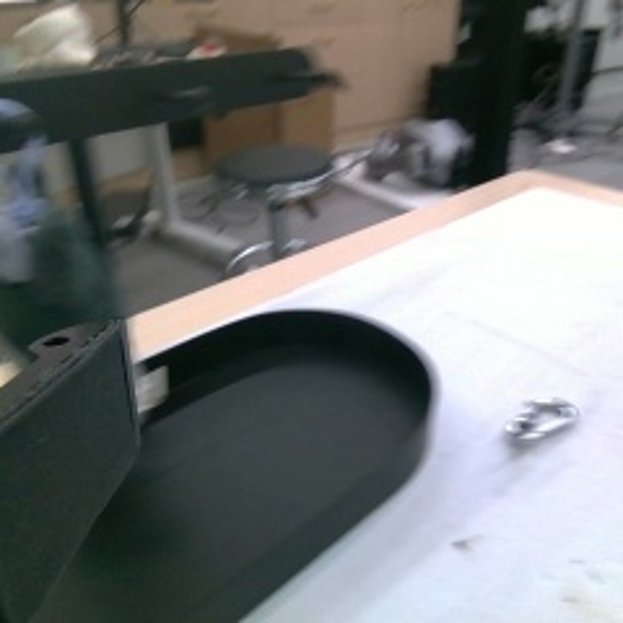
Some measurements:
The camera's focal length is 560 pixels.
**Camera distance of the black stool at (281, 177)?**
132.3cm

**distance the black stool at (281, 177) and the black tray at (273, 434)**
107.8cm

